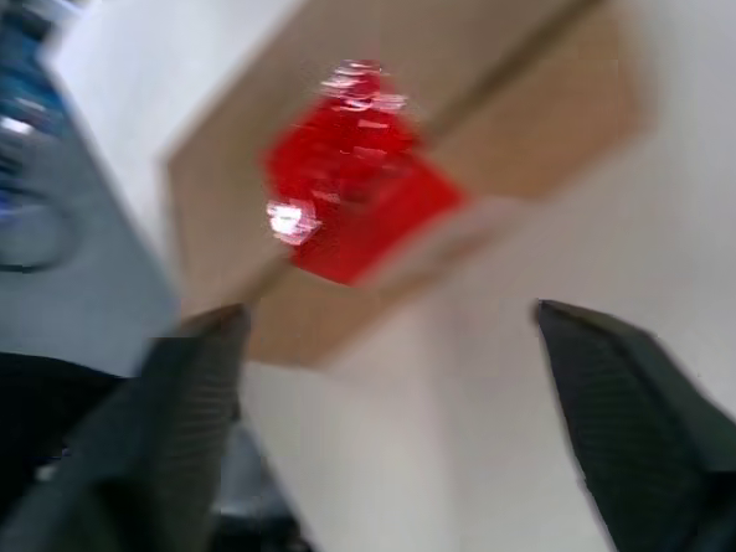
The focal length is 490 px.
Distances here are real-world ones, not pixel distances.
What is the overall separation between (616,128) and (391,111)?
72 mm

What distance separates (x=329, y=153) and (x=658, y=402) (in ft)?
0.35

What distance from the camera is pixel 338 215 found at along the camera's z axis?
139 mm

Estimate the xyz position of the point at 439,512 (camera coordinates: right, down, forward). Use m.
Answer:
(0.024, 0.080, 0.164)

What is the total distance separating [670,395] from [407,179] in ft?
0.30

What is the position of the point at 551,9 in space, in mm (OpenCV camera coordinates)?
(44, -65, 117)

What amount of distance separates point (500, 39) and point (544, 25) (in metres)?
0.01

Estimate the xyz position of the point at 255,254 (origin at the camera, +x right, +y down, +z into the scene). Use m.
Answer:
(-0.035, -0.007, 0.153)

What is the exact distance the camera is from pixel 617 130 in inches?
5.98

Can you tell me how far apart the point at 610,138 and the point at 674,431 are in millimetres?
118

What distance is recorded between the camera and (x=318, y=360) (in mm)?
203

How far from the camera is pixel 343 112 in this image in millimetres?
143

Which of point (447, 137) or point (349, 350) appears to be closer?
point (447, 137)

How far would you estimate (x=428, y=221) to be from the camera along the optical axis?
0.507 ft

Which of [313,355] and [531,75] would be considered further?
[313,355]

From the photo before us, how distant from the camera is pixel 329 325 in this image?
185 mm

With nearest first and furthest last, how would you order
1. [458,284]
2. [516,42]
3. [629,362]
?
[629,362], [516,42], [458,284]

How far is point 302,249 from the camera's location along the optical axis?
0.475ft

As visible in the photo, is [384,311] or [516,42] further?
[384,311]

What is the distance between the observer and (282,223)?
148 millimetres

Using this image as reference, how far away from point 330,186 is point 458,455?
0.10m

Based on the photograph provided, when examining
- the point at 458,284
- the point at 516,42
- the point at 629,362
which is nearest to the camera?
the point at 629,362

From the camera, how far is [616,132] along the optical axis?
0.499 ft
